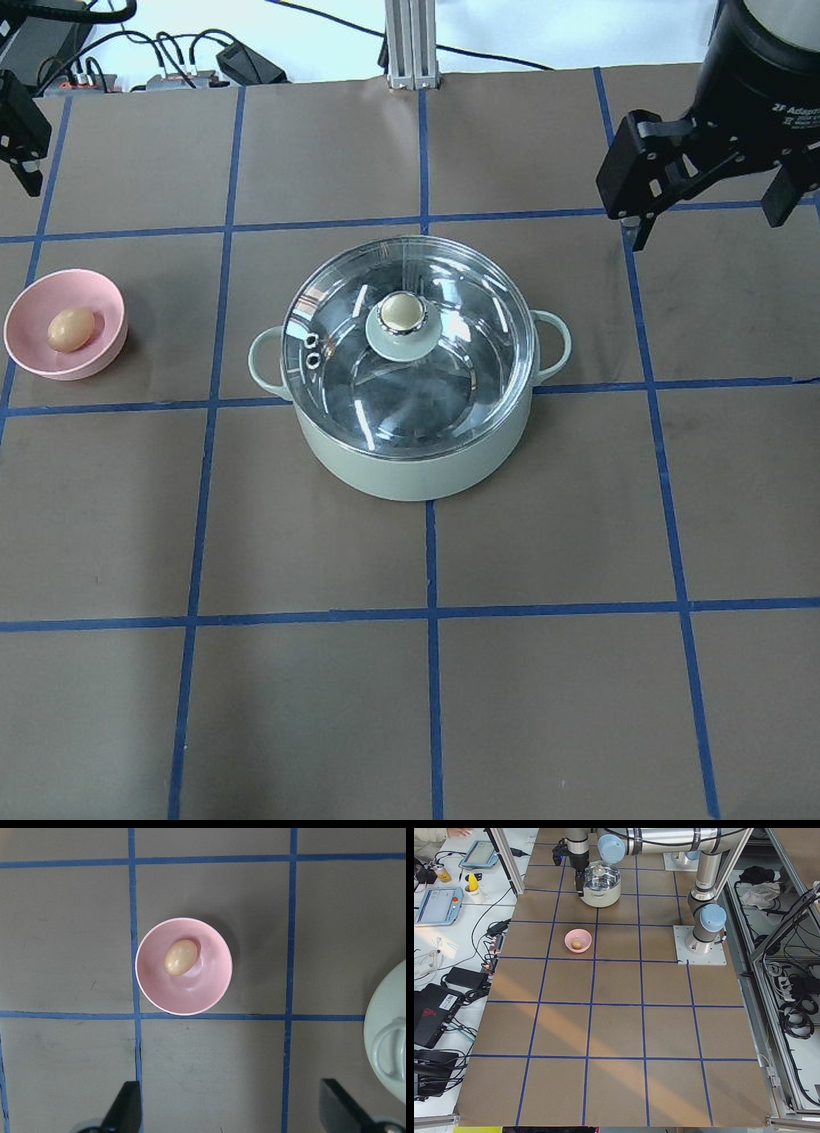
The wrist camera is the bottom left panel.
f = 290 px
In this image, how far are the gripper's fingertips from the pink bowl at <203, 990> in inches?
~11.3 in
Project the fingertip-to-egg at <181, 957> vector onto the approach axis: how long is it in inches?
~10.7 in
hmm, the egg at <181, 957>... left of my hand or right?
Left
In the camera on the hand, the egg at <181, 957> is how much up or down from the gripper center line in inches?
Up: 2.5 in
